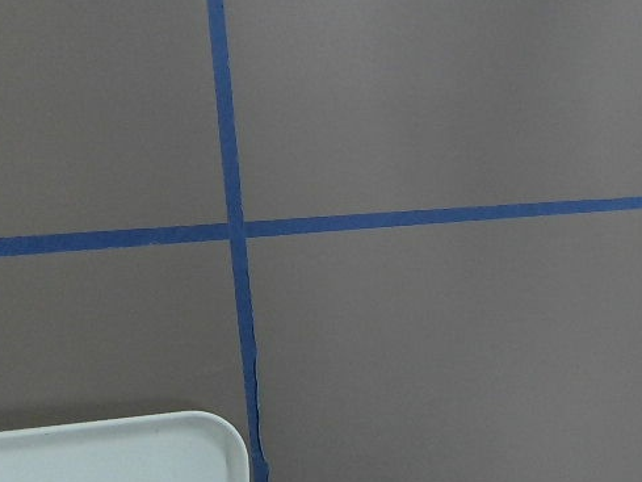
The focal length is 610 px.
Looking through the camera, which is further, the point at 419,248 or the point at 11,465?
the point at 419,248

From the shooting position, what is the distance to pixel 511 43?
0.46 m

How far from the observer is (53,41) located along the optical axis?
1.125 feet

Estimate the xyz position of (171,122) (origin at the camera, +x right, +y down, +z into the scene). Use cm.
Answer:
(-8.7, -6.9, 36.3)

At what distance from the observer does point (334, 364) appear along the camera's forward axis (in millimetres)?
390

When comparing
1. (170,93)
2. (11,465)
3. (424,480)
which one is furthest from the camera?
(424,480)

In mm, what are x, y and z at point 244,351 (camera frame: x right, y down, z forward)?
(-46, 67, 370)

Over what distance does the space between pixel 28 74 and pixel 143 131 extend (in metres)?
0.07

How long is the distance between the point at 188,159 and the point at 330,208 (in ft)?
0.31

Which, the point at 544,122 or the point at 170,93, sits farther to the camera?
the point at 544,122

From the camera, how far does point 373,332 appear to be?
1.318 feet

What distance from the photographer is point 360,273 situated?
401mm

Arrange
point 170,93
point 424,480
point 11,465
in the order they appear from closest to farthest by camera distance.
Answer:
point 11,465, point 170,93, point 424,480

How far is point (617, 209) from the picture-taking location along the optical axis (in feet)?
1.60

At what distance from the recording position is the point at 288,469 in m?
0.37

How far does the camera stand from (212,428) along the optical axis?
354 millimetres

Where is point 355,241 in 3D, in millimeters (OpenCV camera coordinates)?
(23, 0, 401)

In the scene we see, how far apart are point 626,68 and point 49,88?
1.426ft

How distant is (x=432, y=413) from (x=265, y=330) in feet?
0.44

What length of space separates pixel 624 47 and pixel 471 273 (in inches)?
9.48

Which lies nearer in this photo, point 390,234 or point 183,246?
point 183,246

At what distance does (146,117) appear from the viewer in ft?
1.18

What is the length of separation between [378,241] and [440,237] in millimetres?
48
